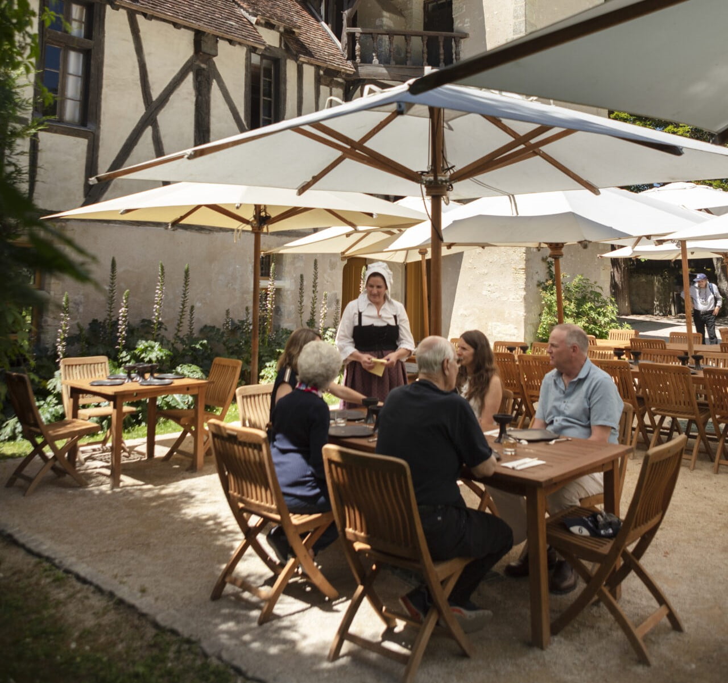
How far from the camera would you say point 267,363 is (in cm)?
1080

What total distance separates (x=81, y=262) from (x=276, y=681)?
7.73 feet

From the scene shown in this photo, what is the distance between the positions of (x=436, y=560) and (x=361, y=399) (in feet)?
6.80

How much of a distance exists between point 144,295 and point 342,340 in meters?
6.07

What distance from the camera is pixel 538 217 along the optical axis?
23.9 feet

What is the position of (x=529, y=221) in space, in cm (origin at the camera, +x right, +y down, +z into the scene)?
(174, -127, 734)

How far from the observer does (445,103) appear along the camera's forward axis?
2.67m

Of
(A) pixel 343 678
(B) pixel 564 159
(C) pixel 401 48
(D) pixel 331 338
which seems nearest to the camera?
(A) pixel 343 678

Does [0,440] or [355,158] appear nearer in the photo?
[355,158]

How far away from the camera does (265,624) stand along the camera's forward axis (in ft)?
10.6

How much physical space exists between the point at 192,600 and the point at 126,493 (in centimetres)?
218

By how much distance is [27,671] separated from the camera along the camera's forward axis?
9.03 feet

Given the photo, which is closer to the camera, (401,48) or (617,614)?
(617,614)

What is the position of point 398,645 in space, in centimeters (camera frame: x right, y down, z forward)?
(15, 131, 301)

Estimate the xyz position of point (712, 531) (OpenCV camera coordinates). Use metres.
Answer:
(2.25, 1.23, 4.50)

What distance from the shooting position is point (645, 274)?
2789 centimetres

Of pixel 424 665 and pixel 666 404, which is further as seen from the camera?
pixel 666 404

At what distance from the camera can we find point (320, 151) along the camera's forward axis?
4543 mm

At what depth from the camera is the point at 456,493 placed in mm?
2988

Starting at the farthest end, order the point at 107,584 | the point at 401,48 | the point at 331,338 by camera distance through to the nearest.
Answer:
the point at 401,48 → the point at 331,338 → the point at 107,584

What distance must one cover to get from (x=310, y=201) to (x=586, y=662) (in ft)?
13.7

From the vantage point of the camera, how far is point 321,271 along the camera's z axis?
13.3 metres

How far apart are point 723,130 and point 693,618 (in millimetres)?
2272
